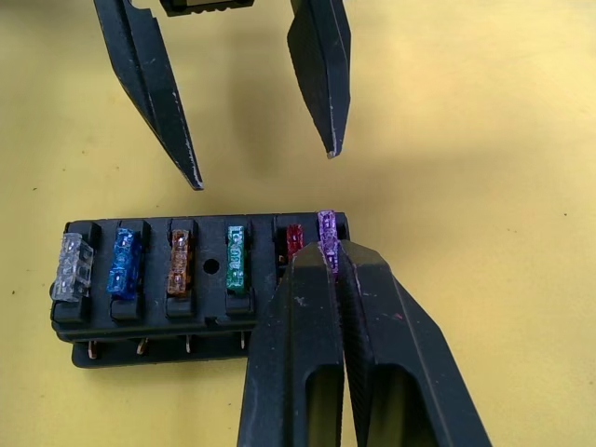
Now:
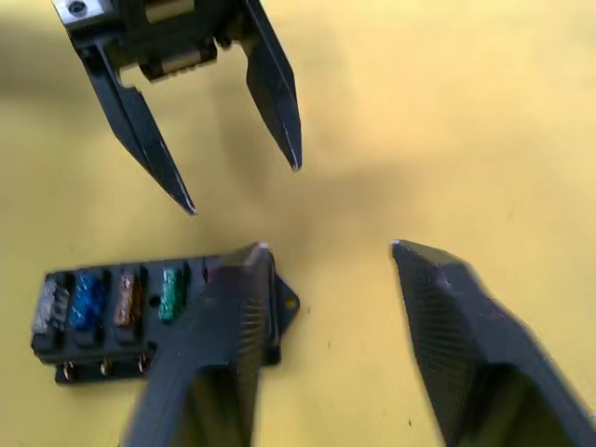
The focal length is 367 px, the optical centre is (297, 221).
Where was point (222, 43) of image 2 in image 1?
out of view
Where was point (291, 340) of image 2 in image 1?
hidden
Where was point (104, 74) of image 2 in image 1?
out of view
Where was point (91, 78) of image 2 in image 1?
out of view
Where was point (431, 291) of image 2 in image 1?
on the gripper
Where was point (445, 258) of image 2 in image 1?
on the gripper
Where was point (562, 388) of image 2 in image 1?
on the gripper
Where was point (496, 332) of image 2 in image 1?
on the gripper
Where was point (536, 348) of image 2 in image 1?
on the gripper
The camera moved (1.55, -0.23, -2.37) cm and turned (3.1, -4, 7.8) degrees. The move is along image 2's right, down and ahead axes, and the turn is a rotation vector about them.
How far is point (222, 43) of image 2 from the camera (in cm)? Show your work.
In image 1: out of view, so can't triangulate
Depth by eye ~ 17.1 cm
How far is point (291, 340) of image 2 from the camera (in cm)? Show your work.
In image 1: hidden, so can't triangulate
Depth by eye ~ 16.5 cm
